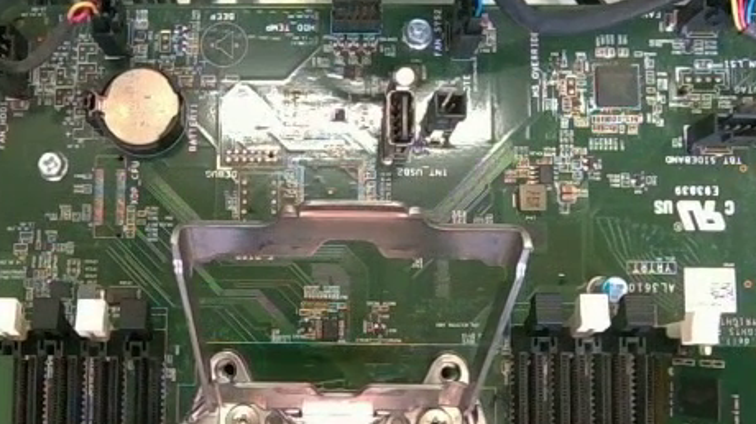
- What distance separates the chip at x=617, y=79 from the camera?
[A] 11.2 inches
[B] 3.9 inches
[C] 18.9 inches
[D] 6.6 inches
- D
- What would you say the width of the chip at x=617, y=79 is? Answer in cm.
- 1.2 centimetres
